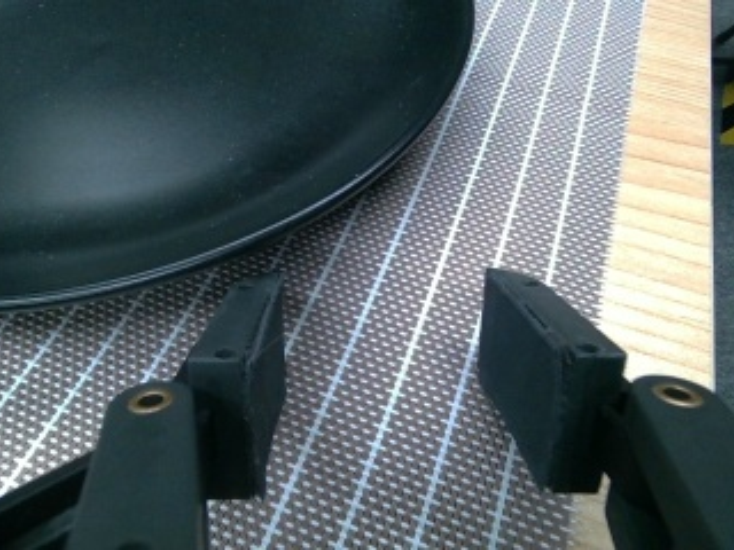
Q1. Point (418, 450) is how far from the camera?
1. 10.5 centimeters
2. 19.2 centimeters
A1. 1

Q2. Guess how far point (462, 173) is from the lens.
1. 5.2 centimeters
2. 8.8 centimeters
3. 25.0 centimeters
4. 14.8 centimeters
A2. 4

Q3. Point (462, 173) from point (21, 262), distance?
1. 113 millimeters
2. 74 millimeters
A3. 1

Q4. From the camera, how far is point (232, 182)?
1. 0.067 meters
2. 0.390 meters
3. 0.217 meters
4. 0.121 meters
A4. 4

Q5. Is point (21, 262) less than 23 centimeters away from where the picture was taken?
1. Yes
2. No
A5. 1

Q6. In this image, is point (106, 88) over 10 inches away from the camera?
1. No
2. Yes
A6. 1

